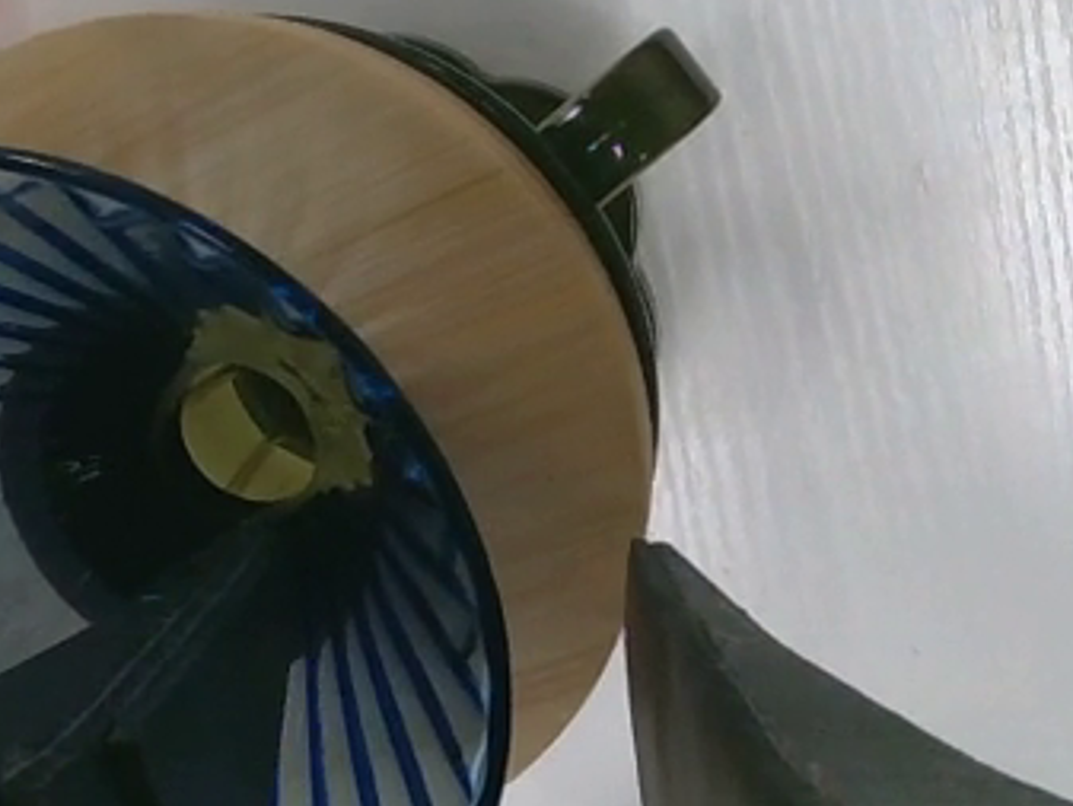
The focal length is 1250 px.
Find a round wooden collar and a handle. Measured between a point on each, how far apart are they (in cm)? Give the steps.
Round wooden collar: pixel (355, 167), depth ~ 14.8 cm
Handle: pixel (657, 93), depth ~ 16.5 cm
Gap in the image plane ~ 4.0 cm
Depth gap = 16.5 - 14.8 = 1.7 cm
Distance = sqrt(gap in the image plane**2 + depth gap**2) = sqrt(4.0**2 + 1.7**2) = 4.3 cm
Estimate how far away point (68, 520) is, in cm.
17.5
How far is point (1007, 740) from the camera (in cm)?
25.6
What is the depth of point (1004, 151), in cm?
22.2
